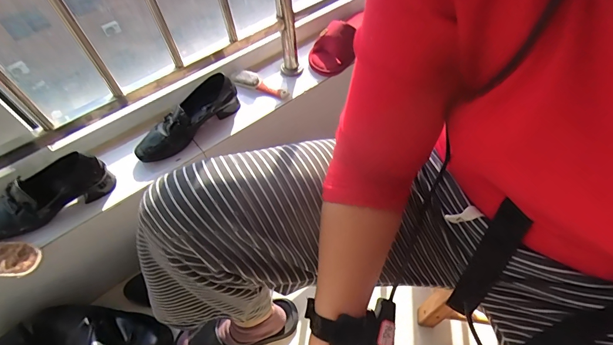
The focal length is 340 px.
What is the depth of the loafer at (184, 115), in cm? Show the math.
Edges: (135, 155), (234, 85)
Real size across the line of sight ~ 26.9 cm
Size in pixels = sqrt((234 - 135)**2 + (155 - 85)**2) = 121 px
Depth = focal length * real size / size in pixels = 340 * 26.9 / 121 = 75.6 cm
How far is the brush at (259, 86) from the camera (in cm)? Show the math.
Edges: (231, 75), (290, 94)
Real size across the line of sight ~ 14.8 cm
Size in pixels = sqrt((290 - 231)**2 + (94 - 75)**2) = 62 px
Depth = focal length * real size / size in pixels = 340 * 14.8 / 62 = 81.2 cm
